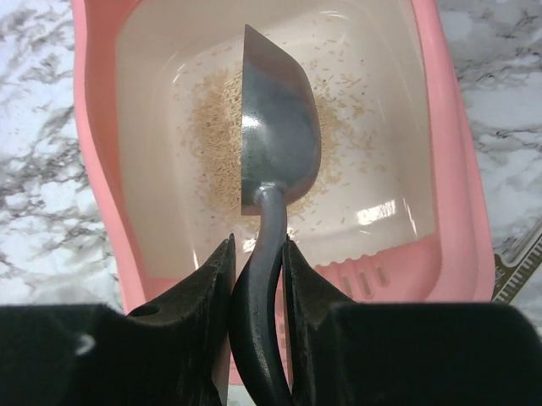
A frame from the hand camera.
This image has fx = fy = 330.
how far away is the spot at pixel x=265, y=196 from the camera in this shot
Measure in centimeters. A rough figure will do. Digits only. 15
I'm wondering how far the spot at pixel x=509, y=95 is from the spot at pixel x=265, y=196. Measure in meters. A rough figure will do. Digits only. 0.29
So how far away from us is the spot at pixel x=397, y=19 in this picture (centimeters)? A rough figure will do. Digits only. 27
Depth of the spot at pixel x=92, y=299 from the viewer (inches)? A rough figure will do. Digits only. 15
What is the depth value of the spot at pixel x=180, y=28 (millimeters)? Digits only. 346
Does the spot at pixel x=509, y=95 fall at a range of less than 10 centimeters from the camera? no
